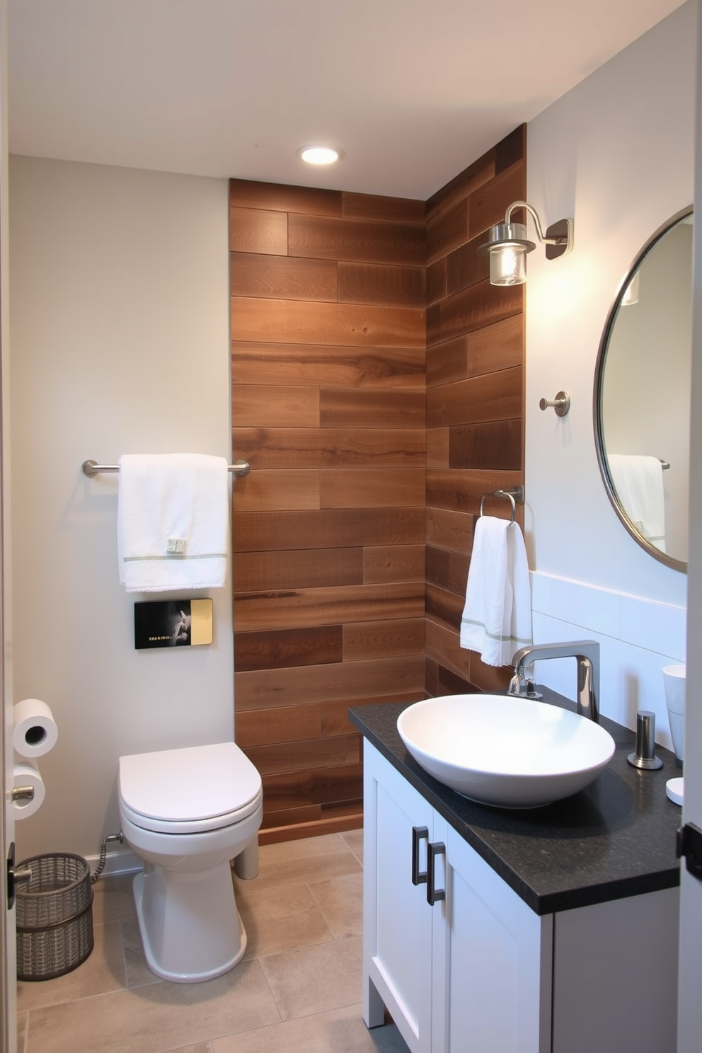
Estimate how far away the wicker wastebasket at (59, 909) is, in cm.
206.8
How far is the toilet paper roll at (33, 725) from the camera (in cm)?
215.0
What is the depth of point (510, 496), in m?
2.193
